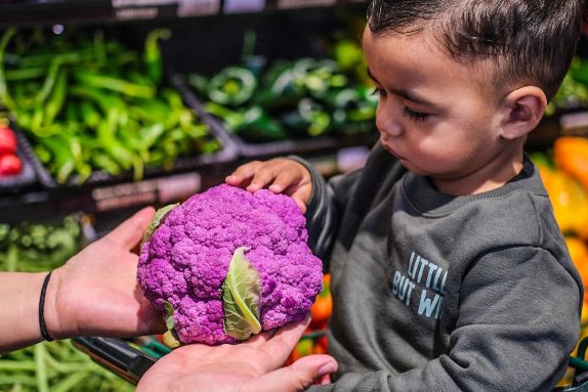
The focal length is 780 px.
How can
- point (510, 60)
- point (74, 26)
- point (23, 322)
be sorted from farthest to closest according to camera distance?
1. point (74, 26)
2. point (23, 322)
3. point (510, 60)

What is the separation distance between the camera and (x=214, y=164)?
2.63 metres

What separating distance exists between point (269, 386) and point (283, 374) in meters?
0.03

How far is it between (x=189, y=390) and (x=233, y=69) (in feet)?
6.90

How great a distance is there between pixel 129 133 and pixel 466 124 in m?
1.71

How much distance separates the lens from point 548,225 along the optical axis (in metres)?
1.27

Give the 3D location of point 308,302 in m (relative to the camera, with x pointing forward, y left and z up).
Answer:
(1.30, -0.02, -0.18)

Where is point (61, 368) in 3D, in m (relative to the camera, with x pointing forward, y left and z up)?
(1.96, 0.58, -0.44)

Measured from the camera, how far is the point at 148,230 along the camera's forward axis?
1401mm

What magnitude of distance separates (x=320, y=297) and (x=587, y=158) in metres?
1.32

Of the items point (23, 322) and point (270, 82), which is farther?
point (270, 82)

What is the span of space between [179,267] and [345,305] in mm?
352

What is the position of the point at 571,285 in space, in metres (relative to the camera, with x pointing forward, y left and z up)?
(1.23, -0.44, -0.14)

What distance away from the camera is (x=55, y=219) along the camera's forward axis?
2459 mm

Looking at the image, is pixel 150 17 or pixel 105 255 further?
pixel 150 17

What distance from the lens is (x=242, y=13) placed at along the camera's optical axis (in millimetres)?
2678

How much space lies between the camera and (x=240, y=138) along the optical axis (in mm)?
2852

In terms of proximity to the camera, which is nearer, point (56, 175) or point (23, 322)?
point (23, 322)

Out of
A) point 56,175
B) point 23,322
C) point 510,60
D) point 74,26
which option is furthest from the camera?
point 74,26

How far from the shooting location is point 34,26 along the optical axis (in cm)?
233

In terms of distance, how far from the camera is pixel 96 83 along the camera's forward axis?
286cm

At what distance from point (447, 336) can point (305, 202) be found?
1.27 feet

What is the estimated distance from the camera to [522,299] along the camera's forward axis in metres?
1.19
